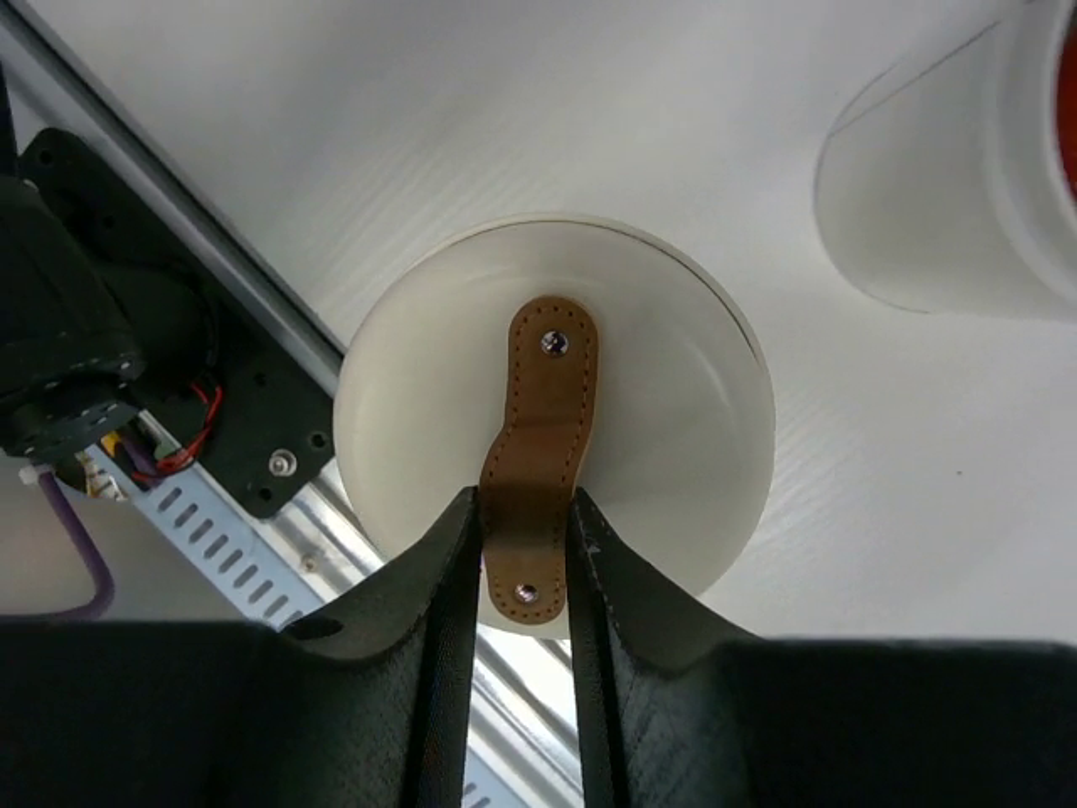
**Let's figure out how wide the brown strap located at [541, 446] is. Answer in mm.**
Approximately 20 millimetres

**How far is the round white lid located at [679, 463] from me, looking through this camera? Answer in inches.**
Approximately 5.9 inches

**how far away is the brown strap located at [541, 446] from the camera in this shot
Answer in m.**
Approximately 0.140 metres

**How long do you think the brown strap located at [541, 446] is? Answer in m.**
Approximately 0.074 metres

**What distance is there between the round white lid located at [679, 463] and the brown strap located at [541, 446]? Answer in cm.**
Approximately 3.3 centimetres

